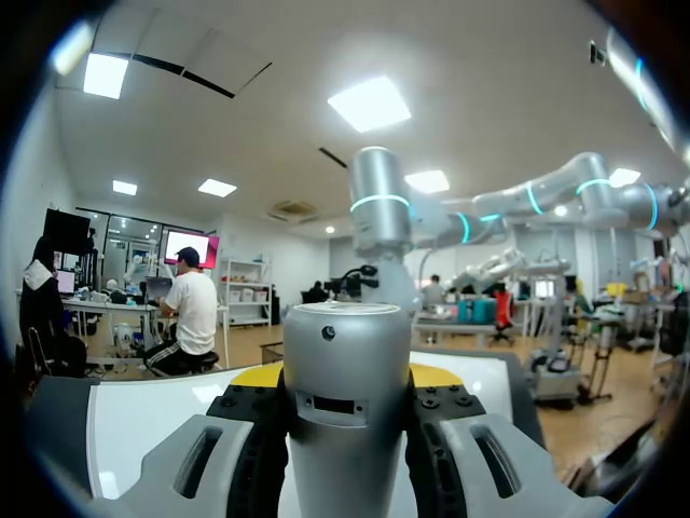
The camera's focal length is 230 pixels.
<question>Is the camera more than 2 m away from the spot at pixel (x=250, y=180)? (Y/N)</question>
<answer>Y.</answer>
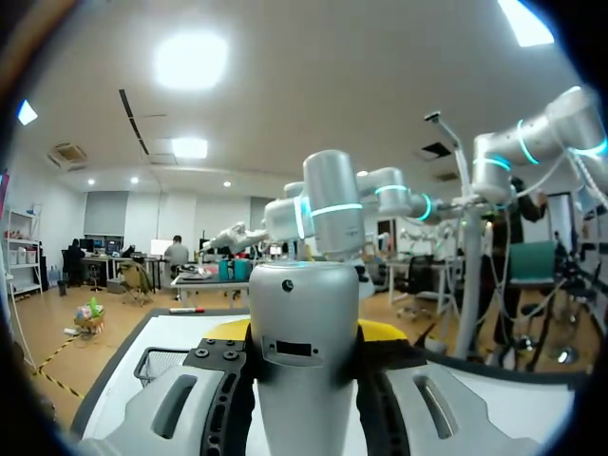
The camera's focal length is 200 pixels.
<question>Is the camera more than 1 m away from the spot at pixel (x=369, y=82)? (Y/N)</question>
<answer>Y.</answer>
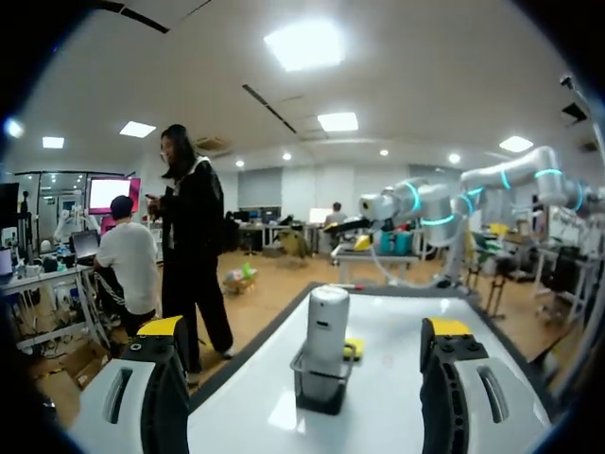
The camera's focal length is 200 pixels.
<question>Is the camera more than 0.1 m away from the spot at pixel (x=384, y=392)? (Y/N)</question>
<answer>Y.</answer>
